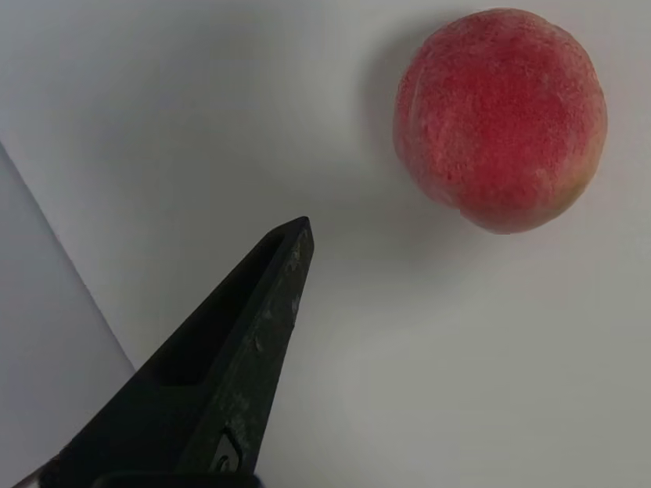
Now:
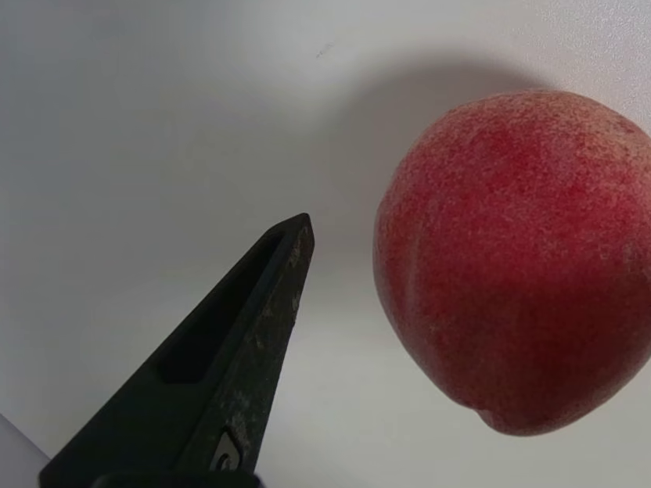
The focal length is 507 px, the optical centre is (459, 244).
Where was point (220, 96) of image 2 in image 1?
[300, 43]
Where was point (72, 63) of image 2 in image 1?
[206, 21]
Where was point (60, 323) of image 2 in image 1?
[154, 223]
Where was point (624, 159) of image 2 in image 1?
[550, 33]
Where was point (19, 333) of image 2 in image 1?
[122, 232]
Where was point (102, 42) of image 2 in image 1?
[228, 6]
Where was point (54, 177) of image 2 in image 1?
[176, 103]
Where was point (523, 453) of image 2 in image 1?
[505, 354]
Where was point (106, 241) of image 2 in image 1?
[202, 154]
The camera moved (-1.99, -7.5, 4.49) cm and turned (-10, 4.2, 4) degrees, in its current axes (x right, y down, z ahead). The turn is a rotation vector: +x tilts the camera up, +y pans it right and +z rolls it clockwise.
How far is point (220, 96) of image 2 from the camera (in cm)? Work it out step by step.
Match in image 1: (300, 43)
Lens distortion: small
Without the rotation = (300, 43) rotated by (10, -4.2, -4) degrees = (222, -61)
Parallax in y = -61 − 96 = -157 px
Pixels from centre = -61 − 244 = -305 px
Depth = (focal length × move down − pixels from centre × move ahead) ÷ parallax = (507 × (-7.5) − (-305) × 4.49) ÷ (-157) = (-3802.5 − (-1369.45)) ÷ (-157) = -2433.05 ÷ (-157) = 15.5 cm
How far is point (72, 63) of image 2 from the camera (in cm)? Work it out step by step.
Match in image 1: (206, 21)
Lens distortion: small
Without the rotation = (206, 21) rotated by (10, -4.2, -4) degrees = (108, -85)
Parallax in y = -85 − 63 = -148 px
Pixels from centre = -85 − 244 = -329 px
Depth = (focal length × move down − pixels from centre × move ahead) ÷ parallax = (507 × (-7.5) − (-329) × 4.49) ÷ (-148) = (-3802.5 − (-1477.21)) ÷ (-148) = -2325.29 ÷ (-148) = 15.7 cm
